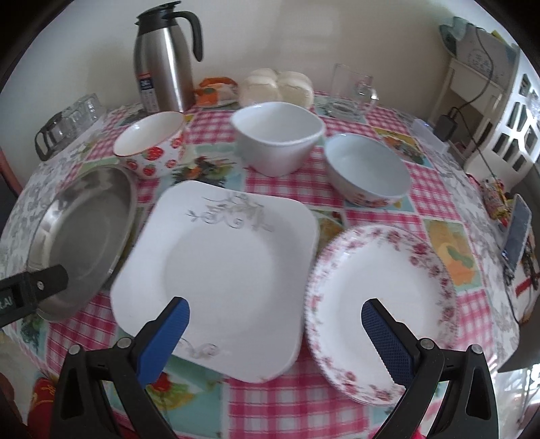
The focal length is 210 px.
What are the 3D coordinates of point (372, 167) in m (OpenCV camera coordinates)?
(0.131, -0.093, 0.240)

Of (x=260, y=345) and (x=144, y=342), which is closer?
(x=144, y=342)

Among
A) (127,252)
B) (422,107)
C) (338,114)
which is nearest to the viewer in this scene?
(127,252)

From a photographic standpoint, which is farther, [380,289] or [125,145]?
[125,145]

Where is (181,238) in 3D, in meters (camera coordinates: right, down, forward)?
(-0.095, 0.001, 0.200)

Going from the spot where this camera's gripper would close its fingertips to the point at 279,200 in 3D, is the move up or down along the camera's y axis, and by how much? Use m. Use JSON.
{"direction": "up", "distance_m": 0.074}

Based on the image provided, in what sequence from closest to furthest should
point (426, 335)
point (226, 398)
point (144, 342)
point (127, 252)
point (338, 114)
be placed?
point (144, 342), point (226, 398), point (426, 335), point (127, 252), point (338, 114)

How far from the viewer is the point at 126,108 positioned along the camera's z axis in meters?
0.400

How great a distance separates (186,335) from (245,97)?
1.272 ft

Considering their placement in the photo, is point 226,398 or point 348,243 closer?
point 226,398

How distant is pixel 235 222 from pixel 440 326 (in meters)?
0.258

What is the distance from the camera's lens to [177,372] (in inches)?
5.34

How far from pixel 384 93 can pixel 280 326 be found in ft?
2.253

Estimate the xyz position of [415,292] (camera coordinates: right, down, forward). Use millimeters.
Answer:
(158, 60, 186)

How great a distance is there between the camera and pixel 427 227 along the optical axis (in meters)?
0.237

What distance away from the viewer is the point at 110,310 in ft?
0.518

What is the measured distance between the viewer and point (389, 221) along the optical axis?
23.8cm

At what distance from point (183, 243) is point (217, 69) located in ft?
1.719

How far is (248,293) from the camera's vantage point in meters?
0.178

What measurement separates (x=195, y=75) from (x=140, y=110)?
185 mm

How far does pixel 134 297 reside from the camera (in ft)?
0.492

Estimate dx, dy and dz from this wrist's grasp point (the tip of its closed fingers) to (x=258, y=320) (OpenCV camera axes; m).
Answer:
(-0.014, 0.033, 0.035)

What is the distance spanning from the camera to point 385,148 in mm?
233

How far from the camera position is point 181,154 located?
0.255 m

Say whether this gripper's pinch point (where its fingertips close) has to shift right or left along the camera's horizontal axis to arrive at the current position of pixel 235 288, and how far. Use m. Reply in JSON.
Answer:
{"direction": "left", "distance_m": 0.036}

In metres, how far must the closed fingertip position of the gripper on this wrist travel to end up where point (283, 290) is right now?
0.048

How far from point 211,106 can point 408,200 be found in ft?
1.325
